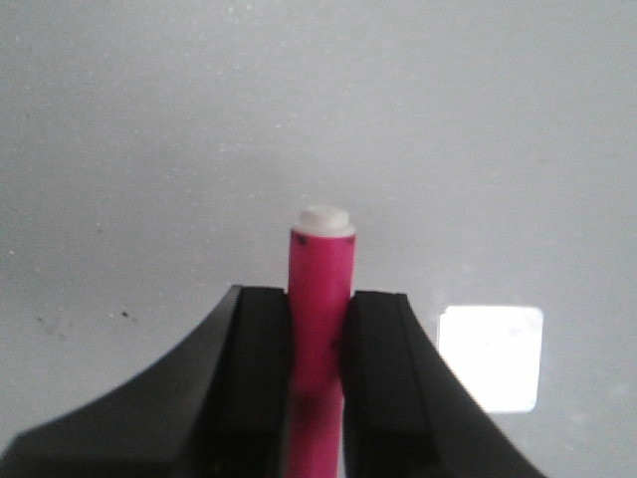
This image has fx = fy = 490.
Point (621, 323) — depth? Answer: About 158 millimeters
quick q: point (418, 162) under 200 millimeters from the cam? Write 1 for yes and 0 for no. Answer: 1
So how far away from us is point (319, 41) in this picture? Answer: About 141 millimeters
